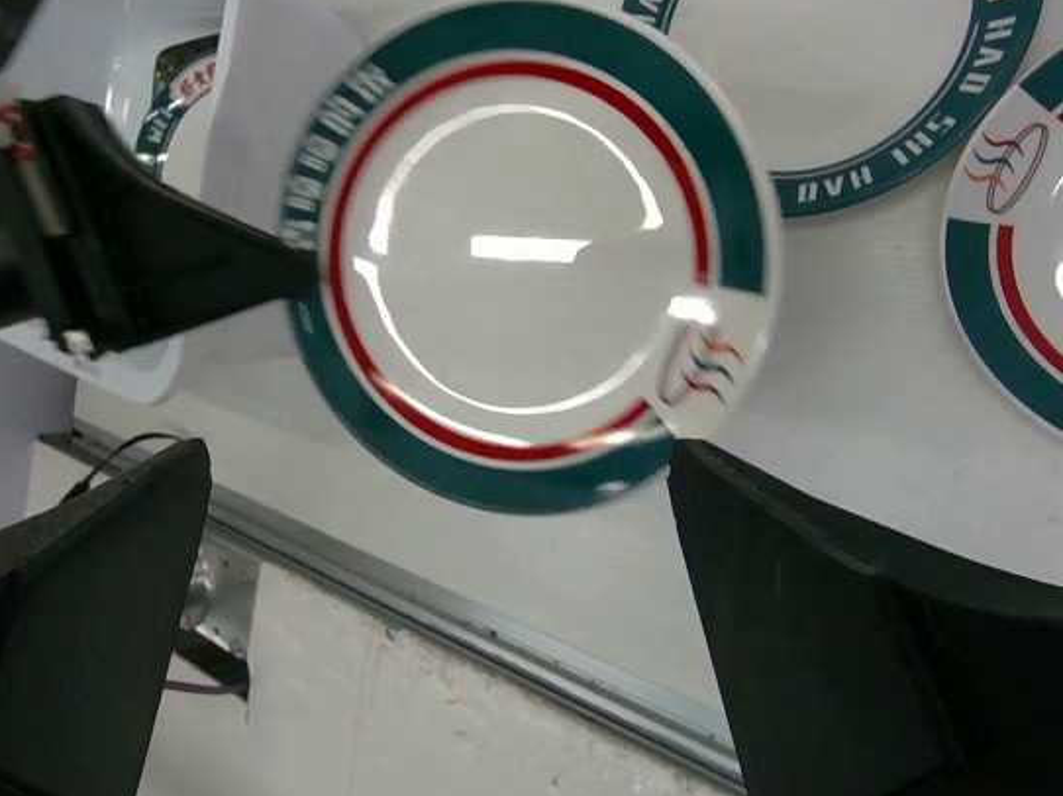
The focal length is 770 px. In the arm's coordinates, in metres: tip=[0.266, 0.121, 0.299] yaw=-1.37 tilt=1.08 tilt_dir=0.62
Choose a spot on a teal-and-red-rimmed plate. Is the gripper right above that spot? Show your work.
Teal-and-red-rimmed plate: pixel (1005, 206)
Where the gripper would land: (802, 427)
Error right in the image ~ 0.092 m
Error up in the image ~ 0.099 m
Image right, in the arm's axes = (cos(yaw), sin(yaw)) = (cos(-1.37), sin(-1.37)) = (0.199, -0.980)
Image up, in the arm's axes = (-sin(yaw), cos(yaw)) = (0.980, 0.199)
Move = error right * image right + error up * image up = 0.092 * (0.199, -0.980) + 0.099 * (0.980, 0.199) = (0.115, -0.070) m
Target = tip + move = (0.266, 0.121) + (0.115, -0.070) = (0.381, 0.051) m
Length of the move = sqrt(0.115**2 + (-0.070)**2) = 0.135 m
Lined up (within 0.02 m)? 0.135 >= 0.02, so no
